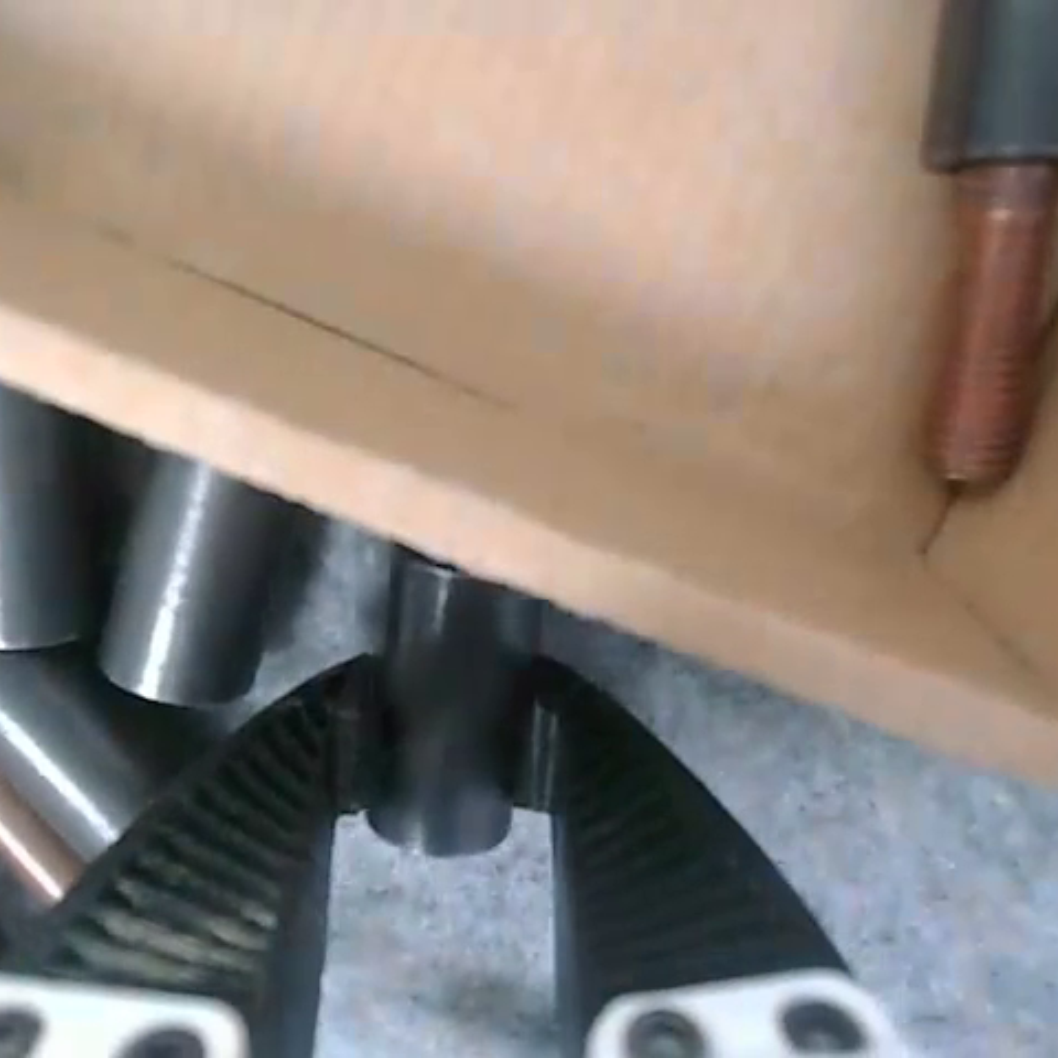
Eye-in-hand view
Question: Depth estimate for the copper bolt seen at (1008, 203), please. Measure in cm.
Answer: around 10.5 centimeters

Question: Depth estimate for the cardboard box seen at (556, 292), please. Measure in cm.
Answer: around 12.2 centimeters

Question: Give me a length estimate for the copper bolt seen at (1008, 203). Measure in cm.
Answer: around 3.5 centimeters

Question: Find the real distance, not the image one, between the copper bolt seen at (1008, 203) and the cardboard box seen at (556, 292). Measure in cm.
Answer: around 4.9 centimeters

